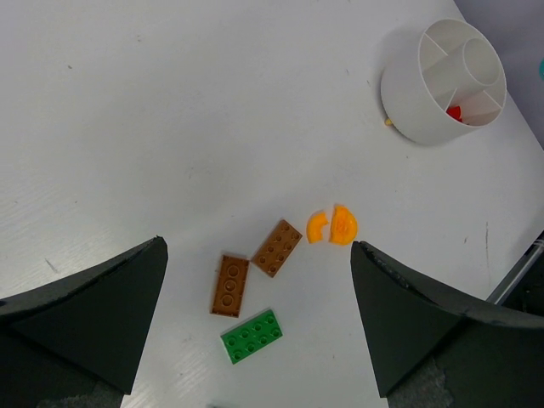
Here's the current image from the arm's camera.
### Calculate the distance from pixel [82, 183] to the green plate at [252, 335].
Roughly 24.2 centimeters in a straight line.

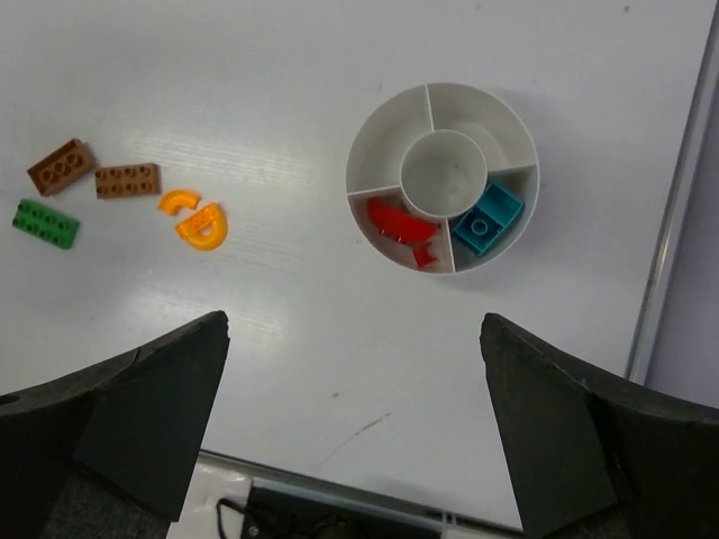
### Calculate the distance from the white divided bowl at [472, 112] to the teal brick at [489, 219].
Roughly 9.4 centimeters in a straight line.

